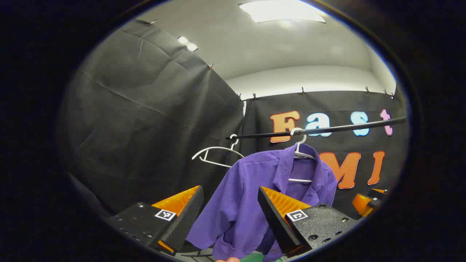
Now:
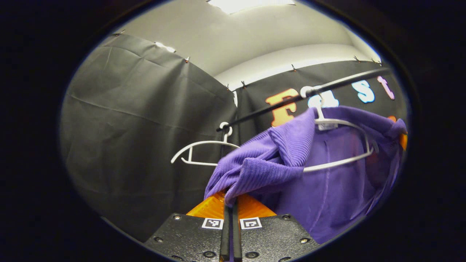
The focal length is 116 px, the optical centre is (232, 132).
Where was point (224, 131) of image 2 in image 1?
[232, 140]
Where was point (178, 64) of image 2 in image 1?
[203, 71]
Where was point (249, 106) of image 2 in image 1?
[255, 119]
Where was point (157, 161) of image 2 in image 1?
[173, 154]
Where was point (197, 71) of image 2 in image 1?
[217, 79]
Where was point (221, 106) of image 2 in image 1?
[231, 113]
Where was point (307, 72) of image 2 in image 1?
[313, 97]
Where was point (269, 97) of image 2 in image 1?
[274, 114]
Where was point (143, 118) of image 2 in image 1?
[166, 117]
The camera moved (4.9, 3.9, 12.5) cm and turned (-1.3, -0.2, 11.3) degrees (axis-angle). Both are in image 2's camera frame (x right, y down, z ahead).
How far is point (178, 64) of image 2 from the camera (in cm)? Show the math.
Same point in image 1: (203, 71)
Lens distortion: too large to triangulate
Estimated depth ≈ 67.5 cm
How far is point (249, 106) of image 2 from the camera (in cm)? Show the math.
Same point in image 1: (255, 119)
Lens distortion: too large to triangulate
Estimated depth ≈ 106.4 cm
